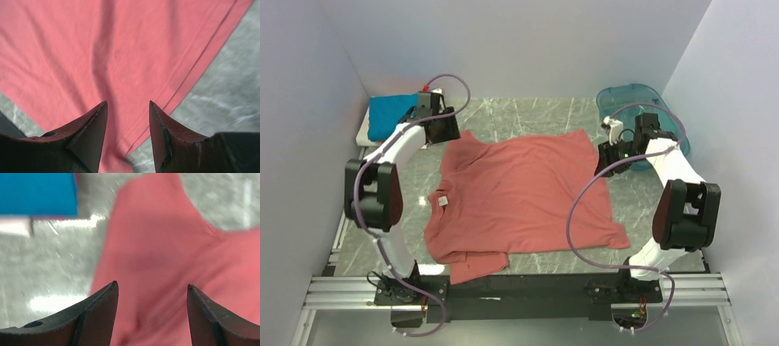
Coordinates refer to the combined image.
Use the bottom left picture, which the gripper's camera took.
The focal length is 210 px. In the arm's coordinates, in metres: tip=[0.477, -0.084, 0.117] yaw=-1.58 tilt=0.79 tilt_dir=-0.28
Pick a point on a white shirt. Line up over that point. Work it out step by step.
White shirt: pixel (10, 225)
Where the gripper would land: (134, 268)
Offset right in the image ≈ -0.122 m
Offset up in the image ≈ 0.047 m
Image right, in the arm's axes = (cos(yaw), sin(yaw)) = (cos(-1.58), sin(-1.58)) = (-0.009, -1.000)
Image up, in the arm's axes = (-sin(yaw), cos(yaw)) = (1.000, -0.009)
Move = offset right · image right + offset up · image up = -0.122 · (-0.009, -1.000) + 0.047 · (1.000, -0.009) = (0.048, 0.122) m
Target = tip + move = (0.477, -0.084) + (0.048, 0.122) = (0.525, 0.038) m
Distance to move = √(0.048² + 0.122²) = 0.131 m
Lined up already (within 0.02 m)? 0.131 ≥ 0.02, so no
